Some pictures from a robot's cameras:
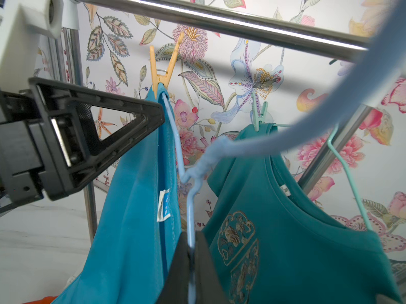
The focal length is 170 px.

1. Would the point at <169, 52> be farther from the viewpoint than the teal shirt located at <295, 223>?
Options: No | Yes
Yes
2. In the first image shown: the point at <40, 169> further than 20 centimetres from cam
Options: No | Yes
No
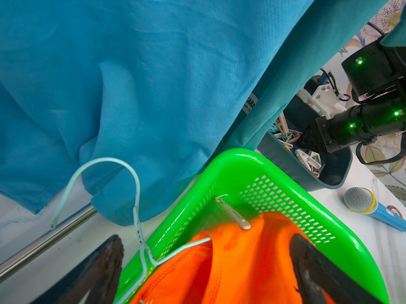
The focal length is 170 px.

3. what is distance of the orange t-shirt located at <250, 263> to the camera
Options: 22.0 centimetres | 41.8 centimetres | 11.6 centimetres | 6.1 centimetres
22.0 centimetres
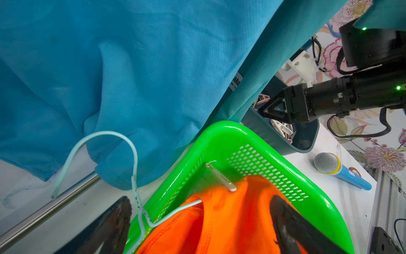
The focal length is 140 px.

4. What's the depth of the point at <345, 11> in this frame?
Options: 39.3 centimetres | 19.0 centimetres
39.3 centimetres
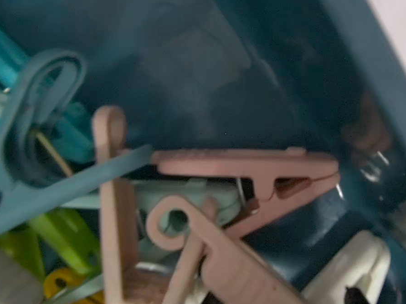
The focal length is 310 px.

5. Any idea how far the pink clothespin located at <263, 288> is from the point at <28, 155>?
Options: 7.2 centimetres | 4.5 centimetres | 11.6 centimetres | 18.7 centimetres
7.2 centimetres
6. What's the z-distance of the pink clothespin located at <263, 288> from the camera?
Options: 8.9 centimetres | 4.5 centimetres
8.9 centimetres
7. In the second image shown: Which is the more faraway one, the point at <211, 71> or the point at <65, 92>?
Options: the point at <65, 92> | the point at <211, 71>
the point at <65, 92>
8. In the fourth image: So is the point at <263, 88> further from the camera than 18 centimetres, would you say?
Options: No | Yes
No
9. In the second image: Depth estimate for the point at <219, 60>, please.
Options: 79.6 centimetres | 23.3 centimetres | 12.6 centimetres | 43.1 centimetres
12.6 centimetres
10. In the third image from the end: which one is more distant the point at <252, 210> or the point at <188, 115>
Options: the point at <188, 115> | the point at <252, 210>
the point at <252, 210>
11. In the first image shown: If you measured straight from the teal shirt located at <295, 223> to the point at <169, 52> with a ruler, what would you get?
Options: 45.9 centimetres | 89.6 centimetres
45.9 centimetres
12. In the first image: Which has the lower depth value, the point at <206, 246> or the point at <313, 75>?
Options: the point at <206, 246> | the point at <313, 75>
the point at <206, 246>
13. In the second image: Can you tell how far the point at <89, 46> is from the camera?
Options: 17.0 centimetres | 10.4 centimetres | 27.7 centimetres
17.0 centimetres
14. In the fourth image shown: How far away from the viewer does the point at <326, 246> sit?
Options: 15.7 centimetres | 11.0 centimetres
11.0 centimetres
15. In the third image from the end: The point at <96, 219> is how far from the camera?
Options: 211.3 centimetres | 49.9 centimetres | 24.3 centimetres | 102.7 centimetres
24.3 centimetres
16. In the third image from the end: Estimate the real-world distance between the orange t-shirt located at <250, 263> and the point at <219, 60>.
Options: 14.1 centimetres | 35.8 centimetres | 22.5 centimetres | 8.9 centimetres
22.5 centimetres
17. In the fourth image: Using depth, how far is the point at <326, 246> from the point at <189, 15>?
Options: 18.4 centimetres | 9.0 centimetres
9.0 centimetres
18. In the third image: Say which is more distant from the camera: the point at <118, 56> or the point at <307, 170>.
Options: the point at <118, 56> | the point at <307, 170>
the point at <307, 170>
